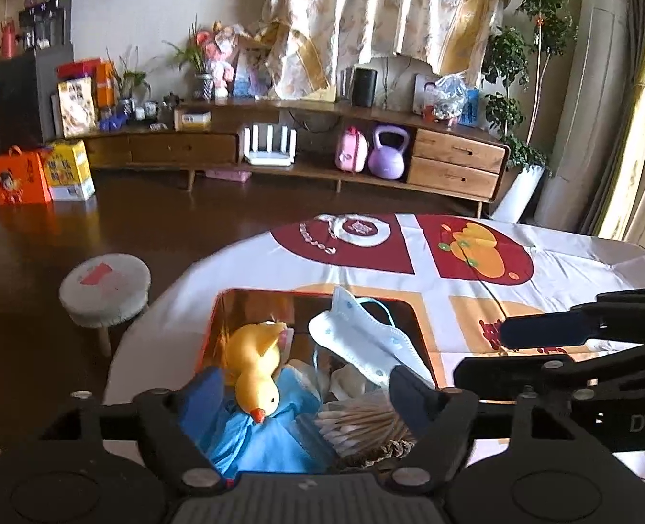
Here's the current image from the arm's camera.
<question>For this image, determine the depth of the point at (x=105, y=80).
(1) 161 centimetres (2) 686 centimetres (3) 1418 centimetres (4) 332 centimetres</question>
<answer>(1) 161 centimetres</answer>
<question>For this photo, is the yellow duck plush at pixel (x=258, y=365) or the blue cloth at pixel (x=262, y=441) closer to the camera?
(1) the blue cloth (2) the yellow duck plush</question>
<answer>(1) the blue cloth</answer>
<question>So how far away from us is the white face mask at pixel (x=358, y=341) in this picture?
(1) 15 centimetres (2) 9 centimetres (3) 26 centimetres</question>
<answer>(3) 26 centimetres</answer>
<question>What distance separates the small round stool at pixel (x=105, y=288) from the camera?
(1) 83 centimetres (2) 44 centimetres</question>
<answer>(1) 83 centimetres</answer>
<question>Find which of the point at (x=324, y=431) and the point at (x=84, y=69) lies farther from the camera.
(1) the point at (x=324, y=431) (2) the point at (x=84, y=69)</question>
<answer>(2) the point at (x=84, y=69)</answer>
